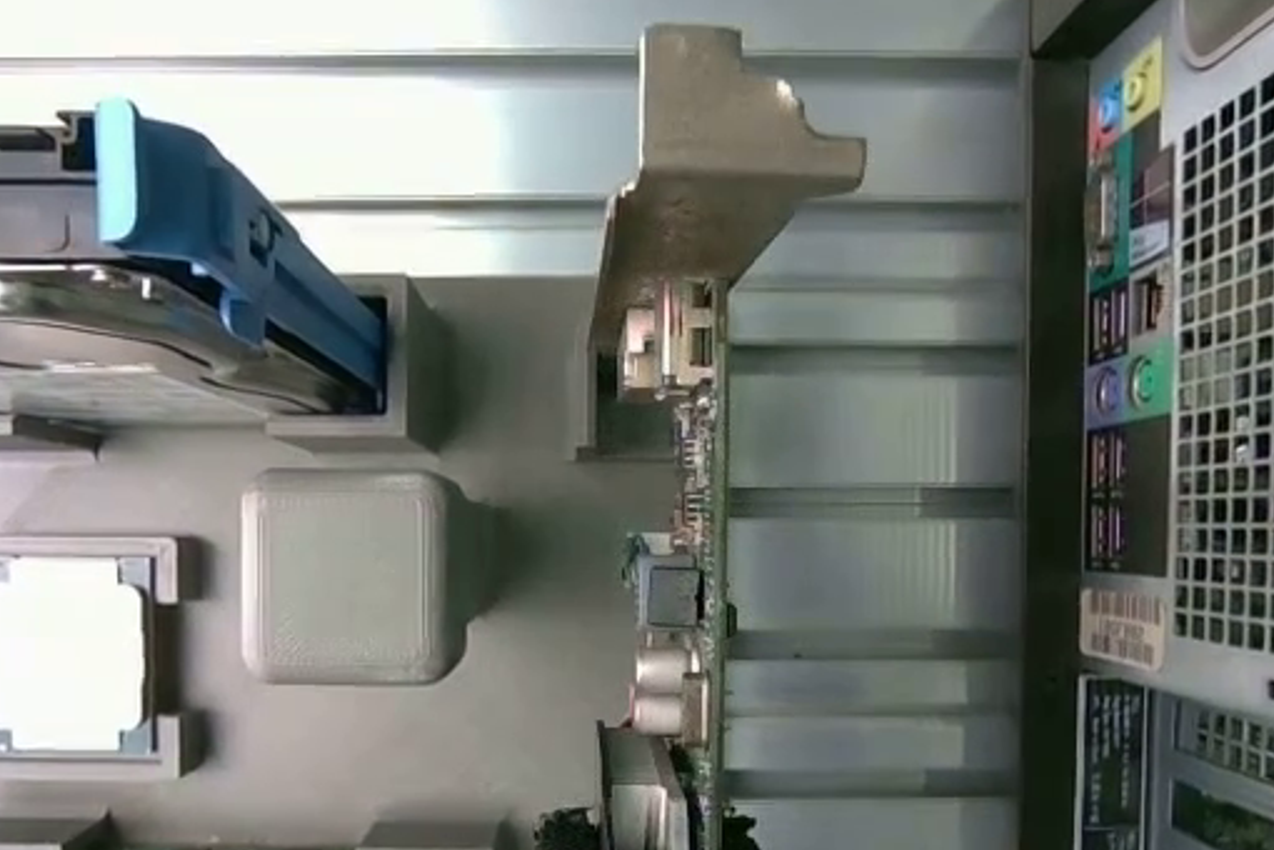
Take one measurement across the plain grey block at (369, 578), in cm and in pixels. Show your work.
Actual size ≈ 2.9 cm
Opposite edges: (369, 468), (369, 686)
Size in the image = 686 − 468 = 218 px
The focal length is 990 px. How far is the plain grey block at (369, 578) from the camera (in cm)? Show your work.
Depth = focal length × actual size ÷ size in the image = 990 × 2.9 ÷ 218 = 13.2 cm
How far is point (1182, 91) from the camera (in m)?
0.21
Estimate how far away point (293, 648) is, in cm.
13.0
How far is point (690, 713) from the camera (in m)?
0.14
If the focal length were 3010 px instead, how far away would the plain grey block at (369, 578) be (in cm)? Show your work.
Depth = focal length × actual size ÷ size in the image = 3010 × 2.9 ÷ 218 = 40.0 cm
